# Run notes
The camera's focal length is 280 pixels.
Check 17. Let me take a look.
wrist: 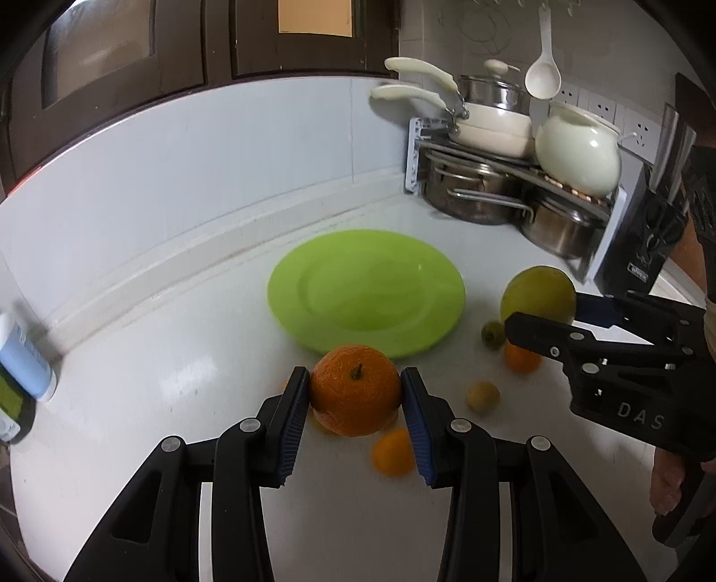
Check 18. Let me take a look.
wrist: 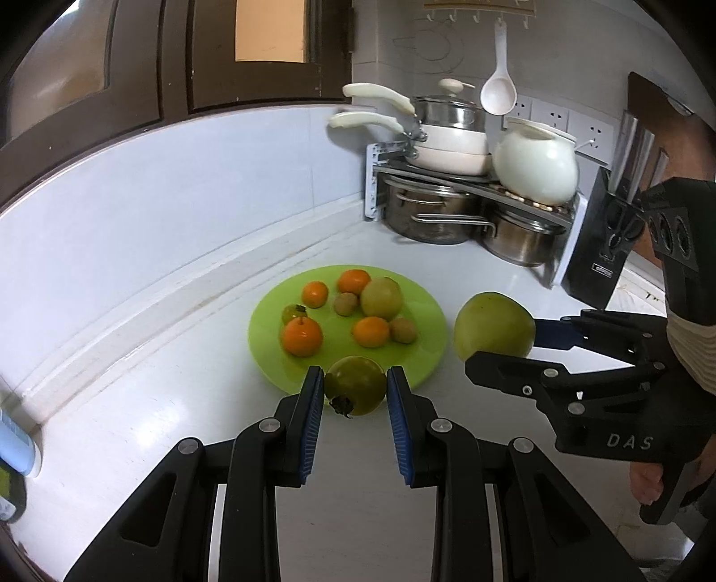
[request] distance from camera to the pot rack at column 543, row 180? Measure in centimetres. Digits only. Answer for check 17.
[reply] 31.4
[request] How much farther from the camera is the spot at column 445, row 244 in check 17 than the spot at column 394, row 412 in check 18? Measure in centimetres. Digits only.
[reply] 29.7
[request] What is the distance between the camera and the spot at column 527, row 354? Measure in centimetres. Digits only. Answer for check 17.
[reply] 20.8
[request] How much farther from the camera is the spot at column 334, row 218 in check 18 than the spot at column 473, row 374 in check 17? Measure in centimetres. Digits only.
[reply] 26.6
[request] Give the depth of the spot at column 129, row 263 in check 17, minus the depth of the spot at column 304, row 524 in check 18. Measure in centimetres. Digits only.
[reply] 12.5
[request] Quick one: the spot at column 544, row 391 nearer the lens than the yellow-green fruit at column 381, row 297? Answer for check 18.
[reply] yes
